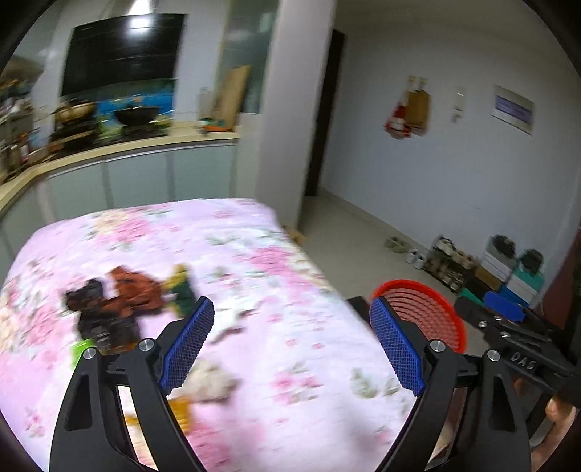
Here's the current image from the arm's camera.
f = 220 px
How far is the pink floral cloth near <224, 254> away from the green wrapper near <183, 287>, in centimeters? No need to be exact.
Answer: I get 14 cm.
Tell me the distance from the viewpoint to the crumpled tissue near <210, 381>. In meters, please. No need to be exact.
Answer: It's roughly 0.17 m from the lens.
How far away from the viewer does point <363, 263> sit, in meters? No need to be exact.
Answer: Roughly 1.60 m.
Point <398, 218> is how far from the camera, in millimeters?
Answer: It's 1968 mm away.
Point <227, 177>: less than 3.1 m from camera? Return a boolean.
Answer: true
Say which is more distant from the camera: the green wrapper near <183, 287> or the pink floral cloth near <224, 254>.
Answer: That's the pink floral cloth.
